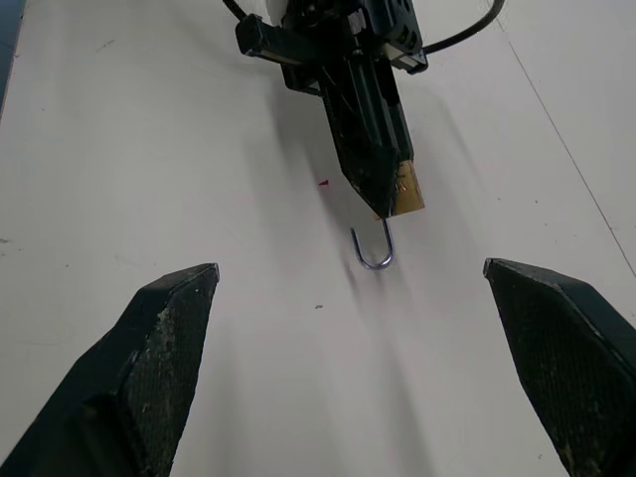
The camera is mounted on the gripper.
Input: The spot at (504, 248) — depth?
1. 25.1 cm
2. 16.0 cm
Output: 1
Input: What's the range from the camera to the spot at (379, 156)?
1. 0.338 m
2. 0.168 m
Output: 2
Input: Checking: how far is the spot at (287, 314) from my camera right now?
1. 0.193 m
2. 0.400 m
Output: 1
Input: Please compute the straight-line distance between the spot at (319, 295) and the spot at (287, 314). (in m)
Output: 0.020 m.
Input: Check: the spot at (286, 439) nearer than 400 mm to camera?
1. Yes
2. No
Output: 1
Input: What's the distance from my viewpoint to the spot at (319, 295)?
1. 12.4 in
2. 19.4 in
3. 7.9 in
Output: 3
